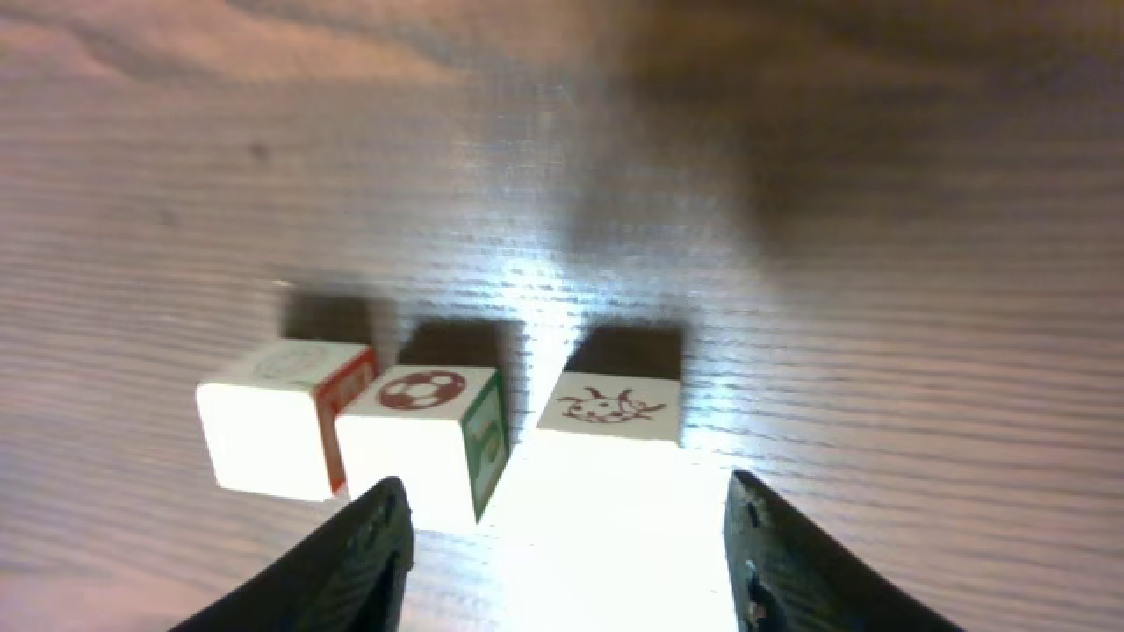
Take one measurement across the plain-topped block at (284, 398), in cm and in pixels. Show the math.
Actual span: about 4.3 cm
Edge pixels: (275, 496), (291, 338)
Span in the image = sqrt((291 - 275)^2 + (496 - 338)^2) = 159 px
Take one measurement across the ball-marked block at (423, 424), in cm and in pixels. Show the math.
Actual span: about 4.1 cm
Edge pixels: (420, 527), (425, 365)
Span in the image = sqrt((425 - 420)^2 + (527 - 365)^2) = 162 px
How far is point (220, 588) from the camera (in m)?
0.211
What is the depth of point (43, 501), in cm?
21.5
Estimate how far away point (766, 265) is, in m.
0.132
